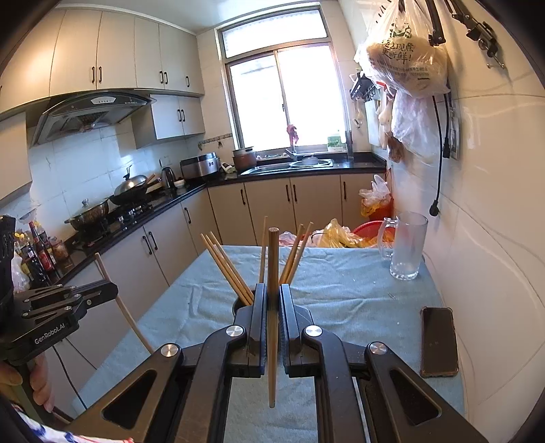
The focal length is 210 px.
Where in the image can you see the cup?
(238, 305)

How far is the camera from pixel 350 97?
58.78 inches

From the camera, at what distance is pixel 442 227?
1.655 feet

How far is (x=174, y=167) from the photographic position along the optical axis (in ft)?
6.564

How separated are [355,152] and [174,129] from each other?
1.647m

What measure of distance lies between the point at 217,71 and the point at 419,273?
2.389 meters

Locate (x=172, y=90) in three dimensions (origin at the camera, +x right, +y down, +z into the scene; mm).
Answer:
(-840, -1270, 1362)

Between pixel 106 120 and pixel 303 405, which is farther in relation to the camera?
pixel 106 120

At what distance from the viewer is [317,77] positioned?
1545 millimetres

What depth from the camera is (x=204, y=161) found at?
163.5 centimetres

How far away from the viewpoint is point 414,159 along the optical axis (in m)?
0.700

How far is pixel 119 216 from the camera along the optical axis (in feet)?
3.643

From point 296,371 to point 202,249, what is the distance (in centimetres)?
170.3

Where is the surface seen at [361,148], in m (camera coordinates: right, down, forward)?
(0.835, -0.784, 1.641)

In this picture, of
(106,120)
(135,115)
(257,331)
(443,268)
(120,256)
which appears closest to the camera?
(257,331)

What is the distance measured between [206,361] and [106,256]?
3.707 ft

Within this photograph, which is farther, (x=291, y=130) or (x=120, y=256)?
(x=291, y=130)

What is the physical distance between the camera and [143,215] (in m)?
1.147
